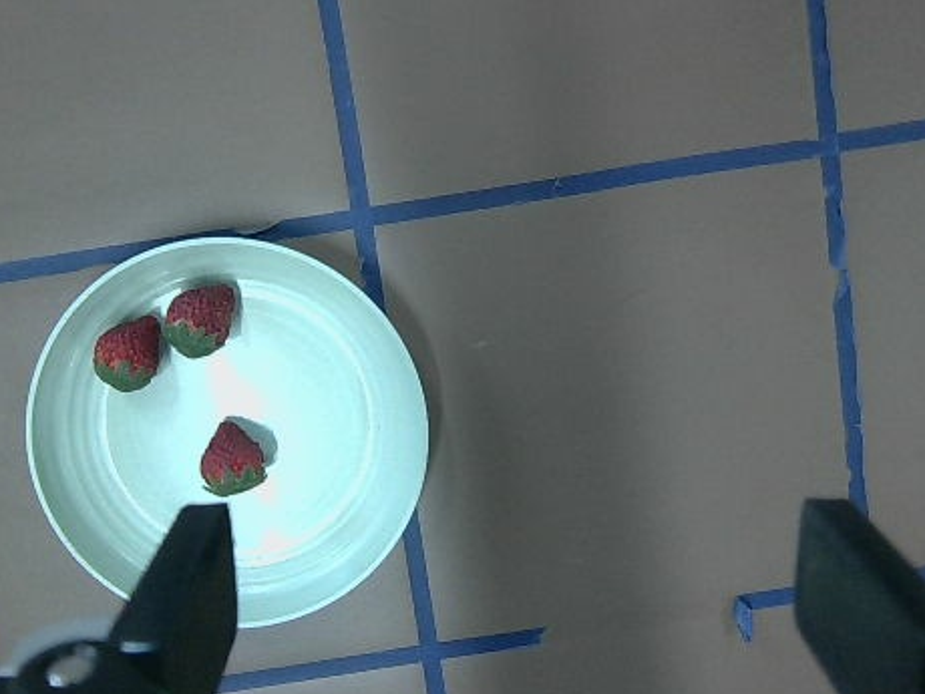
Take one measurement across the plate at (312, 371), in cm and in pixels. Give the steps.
Real size ≈ 19.8 cm
Edge pixels: (35, 377), (422, 477)
Apparent size = √((422 - 35)² + (477 - 377)²) = 400 px
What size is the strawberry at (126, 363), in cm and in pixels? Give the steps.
Real size ≈ 3.3 cm
Edge pixels: (126, 322), (126, 391)
Apparent size = 391 - 322 = 69 px
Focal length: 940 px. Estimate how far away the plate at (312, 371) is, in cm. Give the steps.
Depth = focal length × real size / apparent size = 940 × 19.8 / 400 = 46.5 cm
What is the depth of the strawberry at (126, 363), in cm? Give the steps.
Depth = focal length × real size / apparent size = 940 × 3.3 / 69 = 45.0 cm
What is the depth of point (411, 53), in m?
0.466
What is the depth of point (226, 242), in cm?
45.5
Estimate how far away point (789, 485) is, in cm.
50.1
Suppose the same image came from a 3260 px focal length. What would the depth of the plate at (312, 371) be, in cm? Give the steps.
Depth = focal length × real size / apparent size = 3260 × 19.8 / 400 = 161.4 cm
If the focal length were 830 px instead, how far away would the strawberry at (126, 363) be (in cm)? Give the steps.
Depth = focal length × real size / apparent size = 830 × 3.3 / 69 = 39.7 cm
